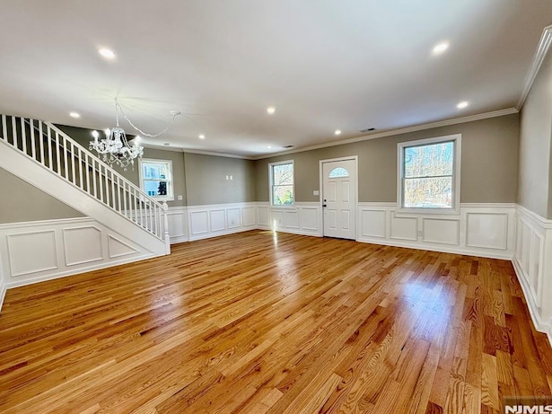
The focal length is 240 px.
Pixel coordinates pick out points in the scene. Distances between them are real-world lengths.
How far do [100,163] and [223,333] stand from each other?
3703 millimetres

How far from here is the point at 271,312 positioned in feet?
8.17

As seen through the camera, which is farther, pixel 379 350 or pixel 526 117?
pixel 526 117

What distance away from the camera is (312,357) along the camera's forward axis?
5.92 ft

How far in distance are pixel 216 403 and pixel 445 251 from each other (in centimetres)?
485

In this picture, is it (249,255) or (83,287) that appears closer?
(83,287)

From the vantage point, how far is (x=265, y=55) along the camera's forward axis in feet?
7.06

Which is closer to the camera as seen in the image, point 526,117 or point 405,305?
point 405,305

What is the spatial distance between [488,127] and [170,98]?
5168mm

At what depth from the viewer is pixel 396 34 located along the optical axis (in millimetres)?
1929

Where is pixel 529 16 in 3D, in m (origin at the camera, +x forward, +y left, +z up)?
(1.80, -1.89, 1.42)

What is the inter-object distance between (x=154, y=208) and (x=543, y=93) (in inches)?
231

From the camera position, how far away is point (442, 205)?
467cm

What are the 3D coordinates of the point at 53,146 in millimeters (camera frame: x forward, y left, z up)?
(4015, 3859, 1040)

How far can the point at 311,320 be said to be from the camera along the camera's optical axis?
91.5 inches

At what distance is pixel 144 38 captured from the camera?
1.87 m

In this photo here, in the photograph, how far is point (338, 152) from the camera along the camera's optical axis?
6029 mm

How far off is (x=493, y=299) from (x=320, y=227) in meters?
4.03

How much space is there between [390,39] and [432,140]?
3391 millimetres

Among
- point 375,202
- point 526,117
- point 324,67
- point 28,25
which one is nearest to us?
point 28,25

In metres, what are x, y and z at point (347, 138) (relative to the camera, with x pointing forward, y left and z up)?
(5.74, -1.73, 1.65)

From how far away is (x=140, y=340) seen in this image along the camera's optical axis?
2.05 meters

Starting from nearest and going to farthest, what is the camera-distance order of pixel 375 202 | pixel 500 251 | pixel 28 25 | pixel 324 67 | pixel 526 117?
pixel 28 25
pixel 324 67
pixel 526 117
pixel 500 251
pixel 375 202
